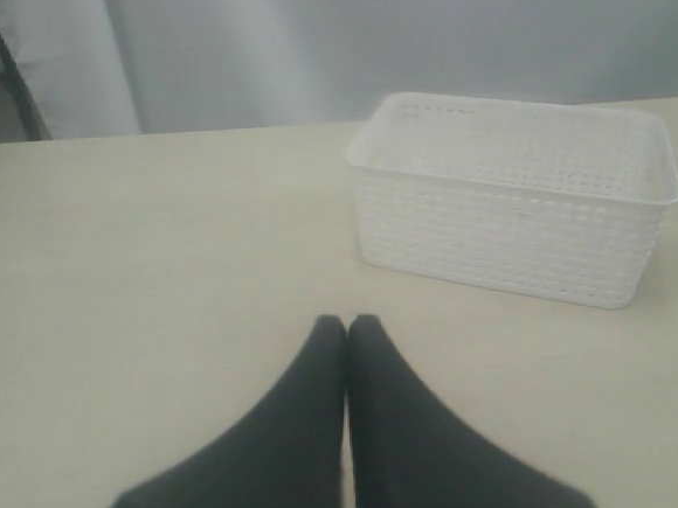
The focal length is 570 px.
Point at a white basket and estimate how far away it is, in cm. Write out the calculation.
Position in the image: (517, 194)
Edge pixels: (354, 188), (664, 212)
Size in pixels = √((664 - 354)² + (212 - 188)²) = 311 px
Physical size ≈ 19.0 cm
Distance from the camera = focal length · physical size / size in pixels = 570 · 19.0 / 311 = 34.8 cm
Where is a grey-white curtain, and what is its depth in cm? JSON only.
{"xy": [331, 30], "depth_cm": 68.0}
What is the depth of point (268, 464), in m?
0.06
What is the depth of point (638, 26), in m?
0.72
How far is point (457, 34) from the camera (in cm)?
70.3
